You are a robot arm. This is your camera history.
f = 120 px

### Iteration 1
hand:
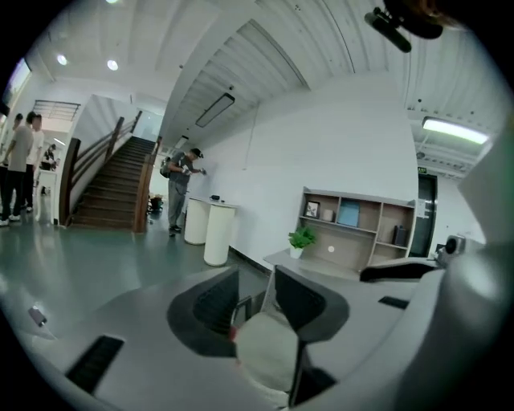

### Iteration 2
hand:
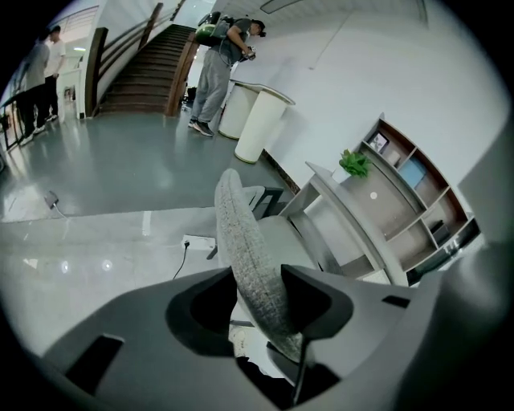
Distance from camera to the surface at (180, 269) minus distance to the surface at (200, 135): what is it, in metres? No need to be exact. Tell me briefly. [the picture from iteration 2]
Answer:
Around -0.76 meters, I think.
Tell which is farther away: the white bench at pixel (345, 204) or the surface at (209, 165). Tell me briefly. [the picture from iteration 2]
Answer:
My answer is the surface at (209, 165).
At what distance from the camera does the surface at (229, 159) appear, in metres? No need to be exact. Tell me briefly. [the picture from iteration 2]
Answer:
I'd estimate 1.24 meters.
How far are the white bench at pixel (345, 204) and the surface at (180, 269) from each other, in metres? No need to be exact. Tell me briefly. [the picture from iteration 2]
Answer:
Close to 0.98 meters.
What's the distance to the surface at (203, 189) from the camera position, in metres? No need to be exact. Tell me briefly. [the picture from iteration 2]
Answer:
0.84 meters from the camera.
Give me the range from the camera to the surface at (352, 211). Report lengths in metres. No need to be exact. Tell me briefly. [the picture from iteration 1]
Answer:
Approximately 0.79 meters.
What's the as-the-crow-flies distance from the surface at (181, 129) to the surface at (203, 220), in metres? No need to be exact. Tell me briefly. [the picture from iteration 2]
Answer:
Around 1.37 meters, point to point.
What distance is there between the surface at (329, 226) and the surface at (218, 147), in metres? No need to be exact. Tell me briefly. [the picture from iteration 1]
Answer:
Straight line: 2.69 meters.
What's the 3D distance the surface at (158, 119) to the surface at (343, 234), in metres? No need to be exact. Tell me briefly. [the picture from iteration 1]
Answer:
Looks like 6.81 meters.
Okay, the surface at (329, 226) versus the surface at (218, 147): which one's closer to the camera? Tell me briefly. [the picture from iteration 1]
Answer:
The surface at (329, 226), I think.
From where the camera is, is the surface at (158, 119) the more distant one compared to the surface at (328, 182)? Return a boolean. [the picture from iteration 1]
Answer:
True
